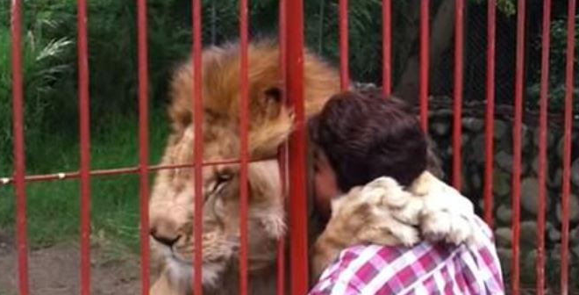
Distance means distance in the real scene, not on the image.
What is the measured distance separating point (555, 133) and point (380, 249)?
19.5ft

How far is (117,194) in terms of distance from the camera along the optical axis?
7.20 metres

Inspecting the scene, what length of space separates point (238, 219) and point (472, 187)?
18.0 feet

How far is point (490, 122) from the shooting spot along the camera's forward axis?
3.19 m

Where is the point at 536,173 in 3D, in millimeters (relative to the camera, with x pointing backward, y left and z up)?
(-7541, -1788, -187)

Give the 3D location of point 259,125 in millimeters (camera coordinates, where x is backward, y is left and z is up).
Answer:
(-2552, 74, 52)

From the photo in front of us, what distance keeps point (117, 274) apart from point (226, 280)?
13.3 feet

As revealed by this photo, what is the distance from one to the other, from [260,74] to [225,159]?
235 mm

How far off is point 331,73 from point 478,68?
6334 millimetres

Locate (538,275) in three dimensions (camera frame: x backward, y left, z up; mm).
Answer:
(-3420, -817, -419)

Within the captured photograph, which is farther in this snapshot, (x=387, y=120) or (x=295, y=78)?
(x=295, y=78)

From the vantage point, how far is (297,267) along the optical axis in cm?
255

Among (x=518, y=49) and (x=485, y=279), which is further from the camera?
(x=518, y=49)

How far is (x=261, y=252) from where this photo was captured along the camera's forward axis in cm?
263

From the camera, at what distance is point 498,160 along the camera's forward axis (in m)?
7.88

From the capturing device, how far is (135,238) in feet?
22.6

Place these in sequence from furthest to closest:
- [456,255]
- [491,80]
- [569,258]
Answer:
[569,258]
[491,80]
[456,255]

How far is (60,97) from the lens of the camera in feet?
26.7

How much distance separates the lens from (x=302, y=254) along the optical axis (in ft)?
8.35

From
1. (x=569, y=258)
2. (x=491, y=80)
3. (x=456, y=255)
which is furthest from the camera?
(x=569, y=258)

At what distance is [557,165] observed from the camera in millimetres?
7540

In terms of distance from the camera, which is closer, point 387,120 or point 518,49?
point 387,120

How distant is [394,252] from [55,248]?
210 inches
